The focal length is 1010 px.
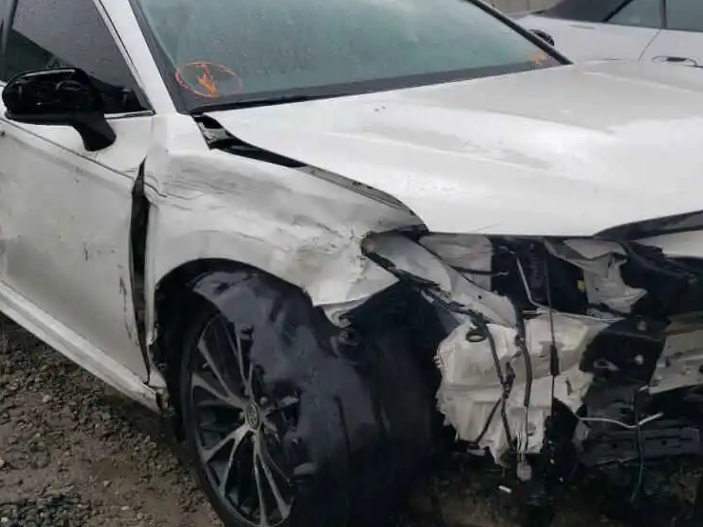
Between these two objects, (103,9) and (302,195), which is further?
(103,9)

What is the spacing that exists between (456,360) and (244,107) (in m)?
1.06

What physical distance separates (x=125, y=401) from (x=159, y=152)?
1.30 m

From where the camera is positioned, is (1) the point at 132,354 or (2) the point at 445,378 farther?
(1) the point at 132,354

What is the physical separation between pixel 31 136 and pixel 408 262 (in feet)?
5.13

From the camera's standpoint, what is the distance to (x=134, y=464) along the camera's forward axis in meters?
3.25

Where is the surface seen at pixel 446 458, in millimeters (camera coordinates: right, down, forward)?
(228, 465, 2409)

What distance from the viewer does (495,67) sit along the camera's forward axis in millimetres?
3373

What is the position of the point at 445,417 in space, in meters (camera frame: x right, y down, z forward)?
(0.21, 0.35, 2.29)

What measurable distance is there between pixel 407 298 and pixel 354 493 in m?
0.46

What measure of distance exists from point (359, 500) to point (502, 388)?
0.46m

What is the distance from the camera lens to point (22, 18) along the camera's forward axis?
11.7ft

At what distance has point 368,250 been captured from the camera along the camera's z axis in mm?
2265

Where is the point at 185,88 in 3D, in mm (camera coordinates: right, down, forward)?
(-466, -495, 2848)

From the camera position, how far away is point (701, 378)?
2.25 metres

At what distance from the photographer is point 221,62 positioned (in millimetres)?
2975

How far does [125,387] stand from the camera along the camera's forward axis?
121 inches

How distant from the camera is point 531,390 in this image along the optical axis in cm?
214

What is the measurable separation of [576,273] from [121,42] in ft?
5.10

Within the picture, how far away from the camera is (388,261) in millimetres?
2254

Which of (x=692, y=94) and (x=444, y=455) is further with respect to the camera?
(x=692, y=94)
